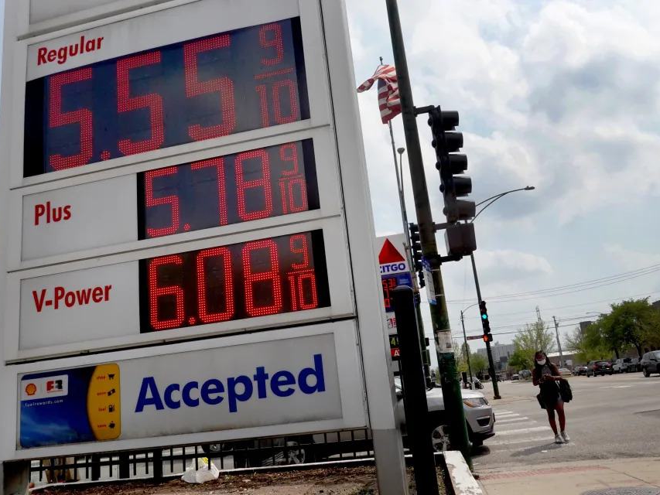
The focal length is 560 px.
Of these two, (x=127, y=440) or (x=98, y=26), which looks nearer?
(x=127, y=440)

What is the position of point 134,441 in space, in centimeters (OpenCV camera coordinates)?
(-153, 152, 439)

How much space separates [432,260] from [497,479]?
3.24 m

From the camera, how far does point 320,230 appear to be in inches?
171

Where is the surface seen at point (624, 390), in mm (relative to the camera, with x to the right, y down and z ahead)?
(11727, 5679, 22432)

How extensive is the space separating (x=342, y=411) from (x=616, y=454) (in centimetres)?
718

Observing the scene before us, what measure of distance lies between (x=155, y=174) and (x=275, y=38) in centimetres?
156

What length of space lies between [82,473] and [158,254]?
38.6 feet

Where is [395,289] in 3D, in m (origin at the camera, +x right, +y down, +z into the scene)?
(0.40, 0.26, 3.44)

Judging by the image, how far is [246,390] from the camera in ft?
14.2

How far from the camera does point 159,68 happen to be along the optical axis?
16.4 ft

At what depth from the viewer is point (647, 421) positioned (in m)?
12.3

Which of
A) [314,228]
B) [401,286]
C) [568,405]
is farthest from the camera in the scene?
[568,405]

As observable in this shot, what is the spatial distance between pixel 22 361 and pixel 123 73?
8.80 ft

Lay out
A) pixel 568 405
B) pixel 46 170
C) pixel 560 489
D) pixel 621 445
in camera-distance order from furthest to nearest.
1. pixel 568 405
2. pixel 621 445
3. pixel 560 489
4. pixel 46 170

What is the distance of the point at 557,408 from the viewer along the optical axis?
35.6 feet

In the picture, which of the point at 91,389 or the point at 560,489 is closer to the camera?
the point at 91,389

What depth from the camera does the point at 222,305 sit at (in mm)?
4371

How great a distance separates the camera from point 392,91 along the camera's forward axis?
14.8 metres

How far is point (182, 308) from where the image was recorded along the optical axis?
4471 millimetres

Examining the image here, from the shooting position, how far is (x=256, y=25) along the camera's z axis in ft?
16.1

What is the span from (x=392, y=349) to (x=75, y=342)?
25.9 ft

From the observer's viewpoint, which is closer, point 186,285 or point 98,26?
point 186,285
